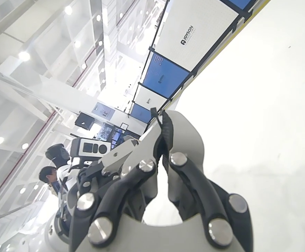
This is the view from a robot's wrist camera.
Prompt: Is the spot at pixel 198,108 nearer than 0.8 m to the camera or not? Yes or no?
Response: Yes.

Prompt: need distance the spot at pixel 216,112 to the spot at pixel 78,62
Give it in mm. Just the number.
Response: 6194

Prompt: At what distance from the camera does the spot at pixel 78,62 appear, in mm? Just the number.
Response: 5544

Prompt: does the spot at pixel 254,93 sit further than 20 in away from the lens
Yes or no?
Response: No.

